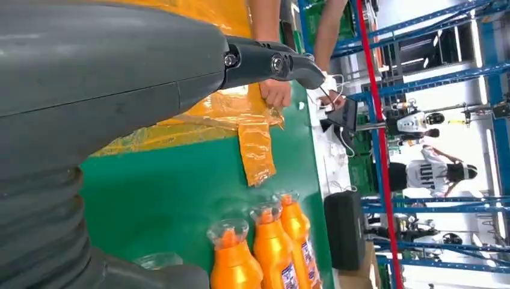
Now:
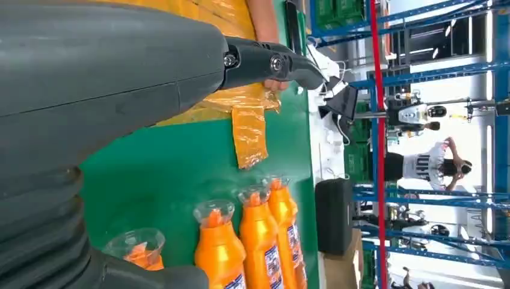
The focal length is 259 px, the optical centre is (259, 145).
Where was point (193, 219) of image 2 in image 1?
[207, 240]
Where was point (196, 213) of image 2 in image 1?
[209, 234]
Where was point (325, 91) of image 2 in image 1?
[325, 105]
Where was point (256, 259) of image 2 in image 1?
[273, 279]
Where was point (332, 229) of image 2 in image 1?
[345, 243]
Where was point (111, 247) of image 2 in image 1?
hidden
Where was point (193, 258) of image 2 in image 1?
[210, 281]
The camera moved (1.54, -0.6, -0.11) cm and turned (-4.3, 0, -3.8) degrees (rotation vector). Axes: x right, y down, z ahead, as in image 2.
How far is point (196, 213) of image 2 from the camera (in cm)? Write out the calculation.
Match in image 1: (209, 234)
Lens distortion: small
Without the rotation = (209, 234) rotated by (4.3, 0, 3.8) degrees = (205, 209)
Parallax in x = 205 - 196 = 9 px, too small to triangulate
Depth ≈ 40.0 cm
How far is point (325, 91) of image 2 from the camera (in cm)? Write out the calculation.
Match in image 1: (325, 105)
Lens distortion: small
Without the rotation = (325, 105) rotated by (4.3, 0, 3.8) degrees = (329, 89)
Parallax in x = 329 - 325 = 4 px, too small to triangulate
Depth ≈ 101.7 cm
